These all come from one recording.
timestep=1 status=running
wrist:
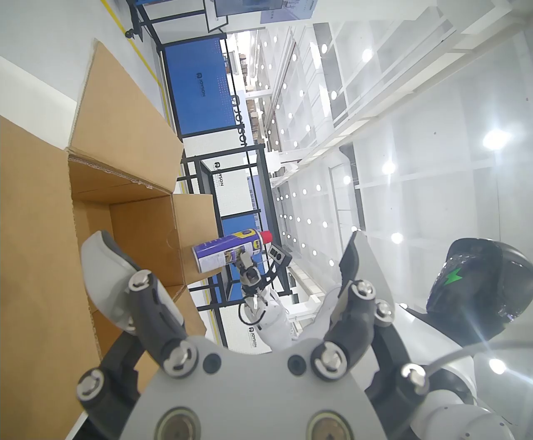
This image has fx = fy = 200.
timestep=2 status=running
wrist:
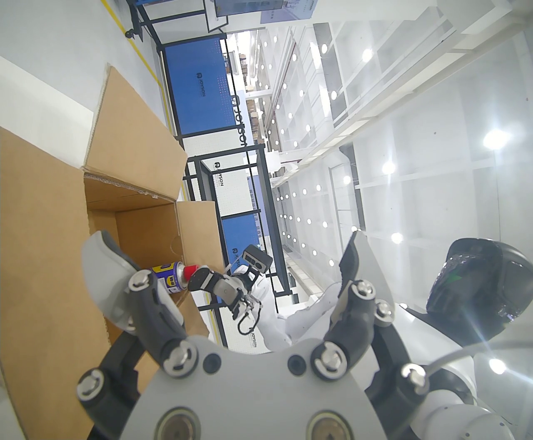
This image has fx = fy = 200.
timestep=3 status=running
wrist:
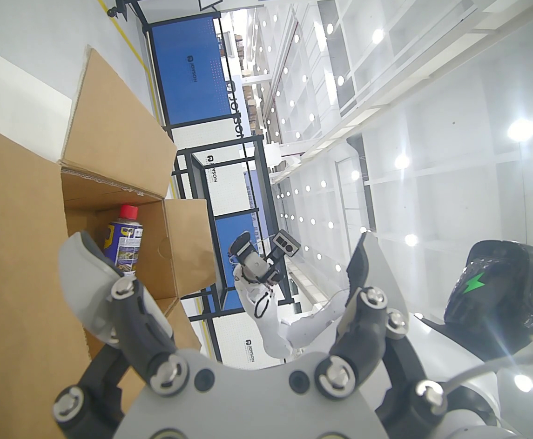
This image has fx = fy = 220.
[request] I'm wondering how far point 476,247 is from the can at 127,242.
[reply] approx 0.76 metres
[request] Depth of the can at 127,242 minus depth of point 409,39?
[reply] Estimated -3.08 metres.
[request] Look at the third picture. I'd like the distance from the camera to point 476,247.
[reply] Around 0.51 metres.
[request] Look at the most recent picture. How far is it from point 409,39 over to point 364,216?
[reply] It's about 3.14 metres.
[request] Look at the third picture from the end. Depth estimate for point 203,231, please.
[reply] Estimated at 0.55 metres.
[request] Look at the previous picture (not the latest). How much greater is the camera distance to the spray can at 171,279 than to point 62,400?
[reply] 0.31 metres behind.
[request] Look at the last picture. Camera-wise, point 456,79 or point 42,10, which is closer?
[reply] Going with point 42,10.
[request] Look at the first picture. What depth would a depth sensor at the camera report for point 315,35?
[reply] Estimated at 3.90 metres.
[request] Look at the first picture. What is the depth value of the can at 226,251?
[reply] Somewhere near 0.45 metres.
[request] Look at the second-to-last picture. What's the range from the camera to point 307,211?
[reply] About 6.22 metres from the camera.
